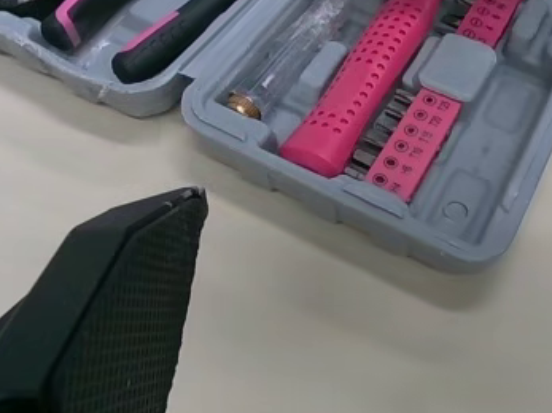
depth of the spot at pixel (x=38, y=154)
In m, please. That's 0.231 m.
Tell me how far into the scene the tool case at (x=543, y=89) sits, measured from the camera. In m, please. The camera is 0.222 m from the tool case at (x=543, y=89).
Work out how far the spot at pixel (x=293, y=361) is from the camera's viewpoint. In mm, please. 185 mm, roughly.
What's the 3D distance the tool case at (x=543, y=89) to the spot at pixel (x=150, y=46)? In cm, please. Somewhere around 14.5 cm.
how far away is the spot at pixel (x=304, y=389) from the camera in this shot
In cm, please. The camera is 18.1 cm from the spot at pixel (x=304, y=389).
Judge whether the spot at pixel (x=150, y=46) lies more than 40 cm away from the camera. No.
